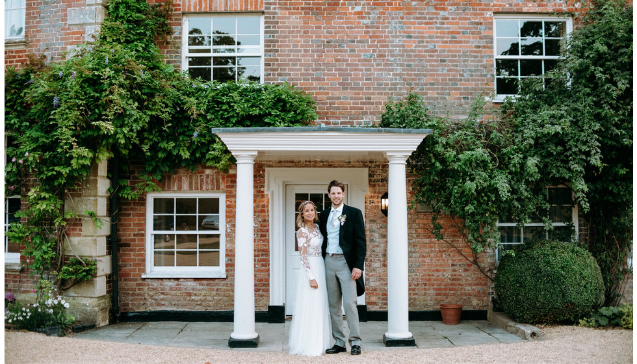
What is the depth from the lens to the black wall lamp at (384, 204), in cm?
744.9
